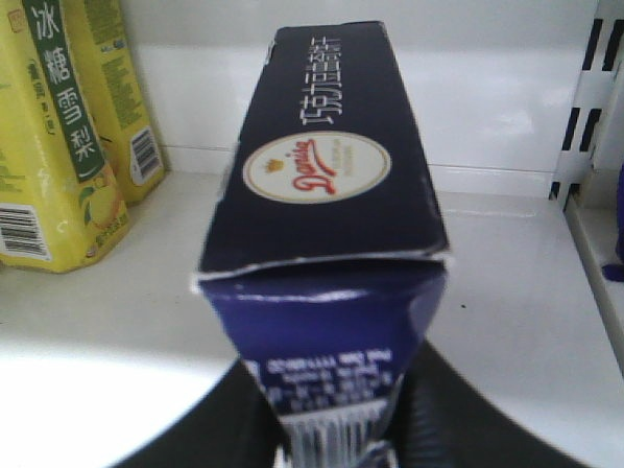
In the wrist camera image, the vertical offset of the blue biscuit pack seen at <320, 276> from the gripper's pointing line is 43 mm up.
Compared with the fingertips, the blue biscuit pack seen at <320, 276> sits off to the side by 2 mm left.
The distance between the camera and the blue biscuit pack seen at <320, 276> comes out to 66 mm.
